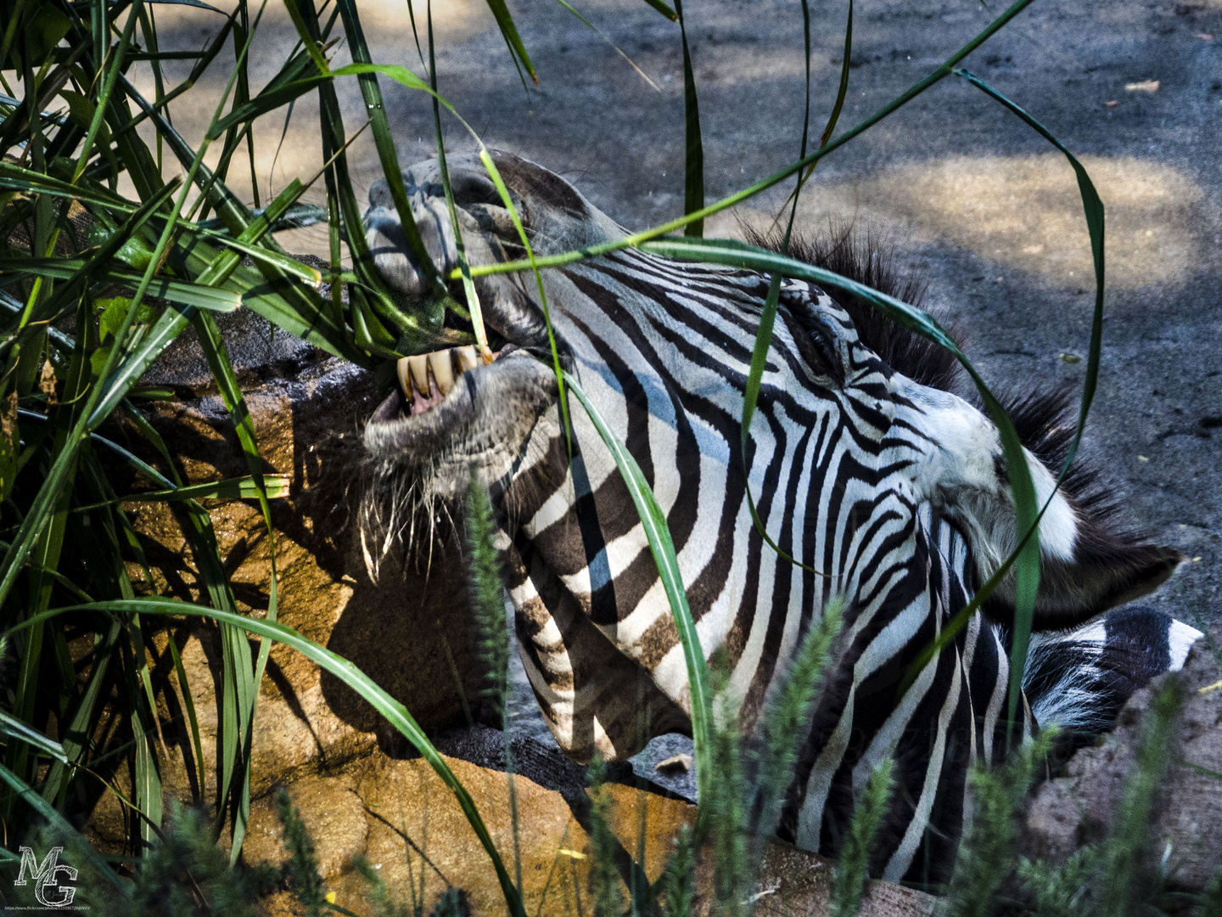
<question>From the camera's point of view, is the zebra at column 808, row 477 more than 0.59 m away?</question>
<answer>yes</answer>
